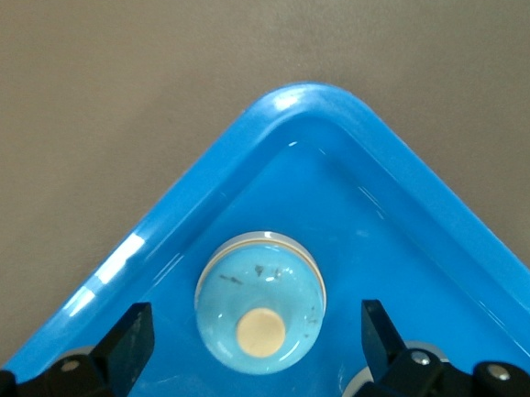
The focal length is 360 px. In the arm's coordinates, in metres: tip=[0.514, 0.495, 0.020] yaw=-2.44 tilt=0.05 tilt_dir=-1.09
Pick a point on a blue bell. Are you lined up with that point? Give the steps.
Blue bell: pixel (260, 303)
Where the gripper would land: (257, 307)
Gap right in the image ≈ 0.002 m
Gap up in the image ≈ 0.009 m
Image right, in the arm's axes = (cos(yaw), sin(yaw)) = (cos(-2.44), sin(-2.44)) = (-0.764, -0.645)
Image up, in the arm's axes = (-sin(yaw), cos(yaw)) = (0.645, -0.764)
Move = gap right × image right + gap up × image up = 0.002 × (-0.764, -0.645) + 0.009 × (0.645, -0.764) = (0.004, -0.008) m
Target = tip + move = (0.514, 0.495) + (0.004, -0.008) = (0.518, 0.487) m
Length of the move = √(0.004² + (-0.008)²) = 0.009 m
Lined up (within 0.02 m)? 0.009 < 0.02, so yes
